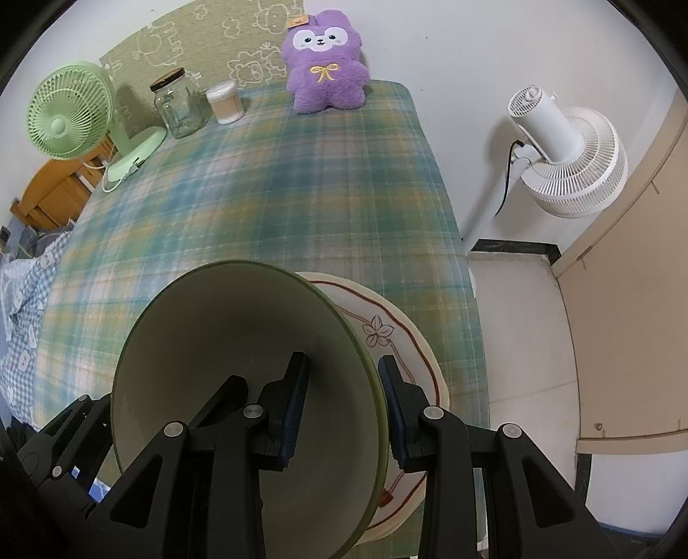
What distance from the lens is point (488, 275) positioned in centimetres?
100.7

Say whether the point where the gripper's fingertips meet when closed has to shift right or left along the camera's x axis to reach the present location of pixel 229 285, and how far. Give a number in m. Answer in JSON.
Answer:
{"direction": "left", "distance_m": 0.049}

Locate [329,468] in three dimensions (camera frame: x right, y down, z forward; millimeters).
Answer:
(-6, 75, 97)

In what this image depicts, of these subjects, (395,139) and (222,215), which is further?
(395,139)

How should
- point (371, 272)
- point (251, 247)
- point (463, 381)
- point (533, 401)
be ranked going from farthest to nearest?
point (533, 401), point (251, 247), point (371, 272), point (463, 381)

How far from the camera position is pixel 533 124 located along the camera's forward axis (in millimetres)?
305

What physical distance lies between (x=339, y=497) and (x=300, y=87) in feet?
1.58

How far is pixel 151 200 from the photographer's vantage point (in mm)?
317

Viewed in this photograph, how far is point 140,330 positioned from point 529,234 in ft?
4.06

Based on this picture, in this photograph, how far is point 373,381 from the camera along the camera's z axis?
7.0 centimetres

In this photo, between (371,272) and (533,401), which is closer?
(371,272)

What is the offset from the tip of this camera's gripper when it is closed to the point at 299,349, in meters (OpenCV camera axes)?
(-0.021, -0.012, -0.013)

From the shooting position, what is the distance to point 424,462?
61 mm

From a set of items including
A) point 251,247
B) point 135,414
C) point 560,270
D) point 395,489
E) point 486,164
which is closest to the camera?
point 135,414

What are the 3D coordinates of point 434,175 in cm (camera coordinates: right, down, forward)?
(11.2, -14.5, 28.5)

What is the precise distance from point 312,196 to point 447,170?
55.5 cm

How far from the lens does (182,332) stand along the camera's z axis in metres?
0.11

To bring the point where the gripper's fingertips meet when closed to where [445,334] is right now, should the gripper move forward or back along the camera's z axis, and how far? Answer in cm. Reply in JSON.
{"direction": "forward", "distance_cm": 8.1}

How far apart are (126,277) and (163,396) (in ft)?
0.84

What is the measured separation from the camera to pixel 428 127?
527mm

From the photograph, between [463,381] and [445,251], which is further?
[445,251]

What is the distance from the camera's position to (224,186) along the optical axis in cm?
30.3

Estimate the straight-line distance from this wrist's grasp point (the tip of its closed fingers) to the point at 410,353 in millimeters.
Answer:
46

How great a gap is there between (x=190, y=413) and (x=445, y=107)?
685mm

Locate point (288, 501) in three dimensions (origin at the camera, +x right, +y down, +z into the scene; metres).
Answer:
(-0.025, 0.097, 0.095)

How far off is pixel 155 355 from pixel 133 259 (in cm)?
26.1

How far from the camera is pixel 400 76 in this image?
404 mm
